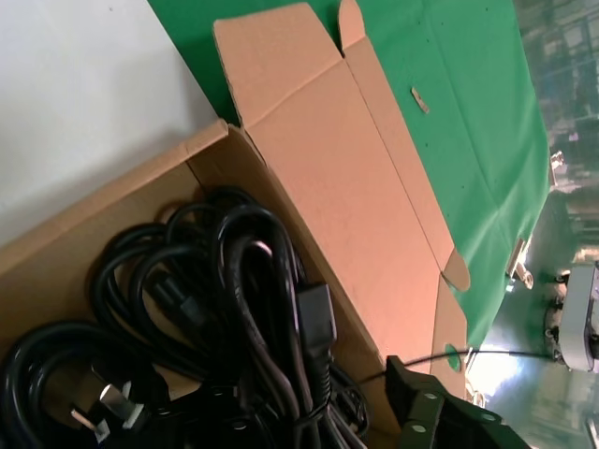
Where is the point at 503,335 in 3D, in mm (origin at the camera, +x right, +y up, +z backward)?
(1321, -712, -2384)

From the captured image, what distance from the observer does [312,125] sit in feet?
0.73

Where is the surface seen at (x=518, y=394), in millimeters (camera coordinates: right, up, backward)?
(1551, -1196, -2587)

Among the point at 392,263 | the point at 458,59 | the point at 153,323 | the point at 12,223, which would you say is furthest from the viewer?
the point at 458,59

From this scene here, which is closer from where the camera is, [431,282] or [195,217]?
[195,217]

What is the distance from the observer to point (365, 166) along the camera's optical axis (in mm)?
277

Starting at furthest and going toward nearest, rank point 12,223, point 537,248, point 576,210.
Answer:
point 576,210 > point 537,248 > point 12,223

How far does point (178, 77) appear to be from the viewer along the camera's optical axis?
20.2 cm

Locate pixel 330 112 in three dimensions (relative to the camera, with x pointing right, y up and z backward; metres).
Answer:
(0.020, 0.078, -0.250)

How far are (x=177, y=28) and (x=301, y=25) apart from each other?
0.281 feet

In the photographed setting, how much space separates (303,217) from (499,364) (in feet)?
8.90

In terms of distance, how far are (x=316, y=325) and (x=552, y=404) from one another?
3.76 m

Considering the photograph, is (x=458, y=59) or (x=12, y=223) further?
(x=458, y=59)

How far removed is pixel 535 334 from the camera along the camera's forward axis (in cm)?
274.4

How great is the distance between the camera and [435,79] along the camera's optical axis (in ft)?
1.32

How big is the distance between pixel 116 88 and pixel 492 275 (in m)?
0.47

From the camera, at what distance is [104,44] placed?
17.7 cm

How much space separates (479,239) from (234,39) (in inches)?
15.38

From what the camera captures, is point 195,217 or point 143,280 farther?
point 195,217

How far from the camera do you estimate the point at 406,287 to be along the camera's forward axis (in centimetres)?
28.5

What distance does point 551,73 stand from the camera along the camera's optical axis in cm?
333.3

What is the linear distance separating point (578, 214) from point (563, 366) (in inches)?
60.09

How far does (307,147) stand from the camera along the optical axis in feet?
0.69
